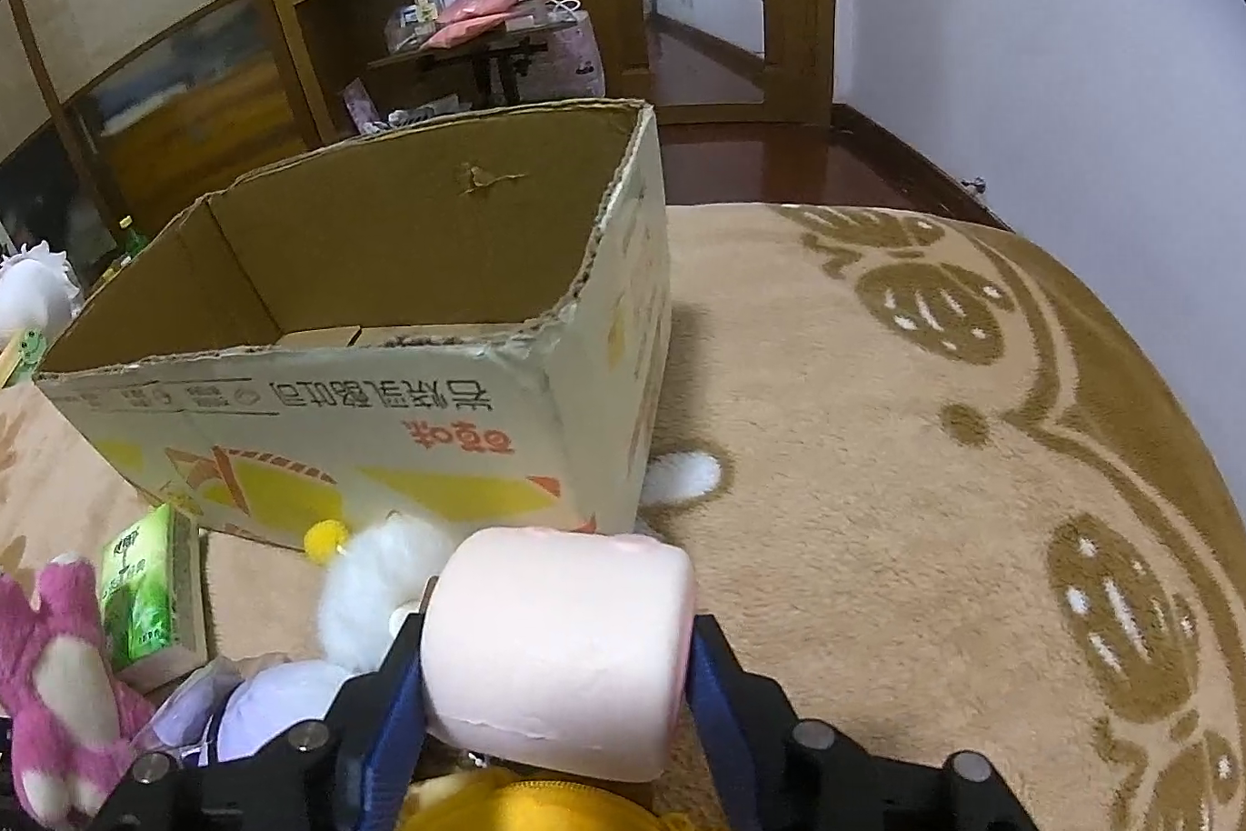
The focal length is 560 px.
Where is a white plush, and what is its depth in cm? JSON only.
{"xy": [379, 575], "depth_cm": 14.7}
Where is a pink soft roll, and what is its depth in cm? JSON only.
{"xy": [555, 641], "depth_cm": 9.7}
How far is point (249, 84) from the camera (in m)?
0.926
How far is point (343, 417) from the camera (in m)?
0.123
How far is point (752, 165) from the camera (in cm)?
138.6
